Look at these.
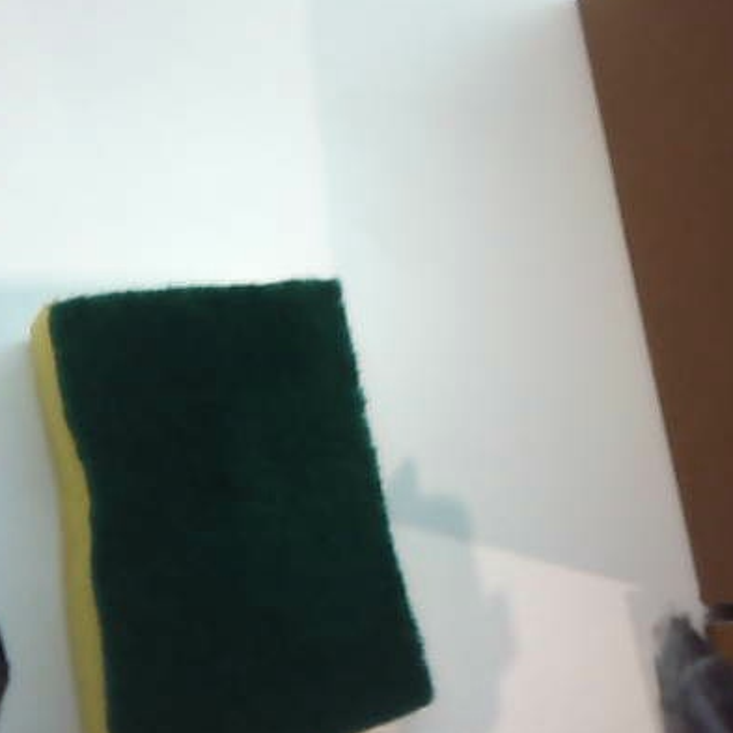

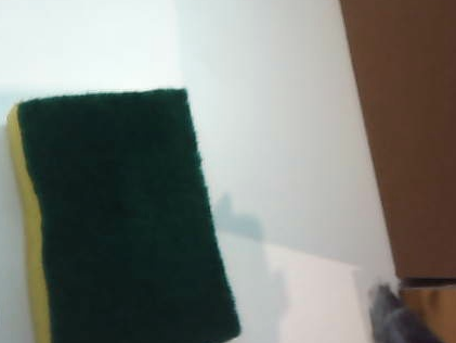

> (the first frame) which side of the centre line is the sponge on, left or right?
Left.
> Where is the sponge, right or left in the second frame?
Left.
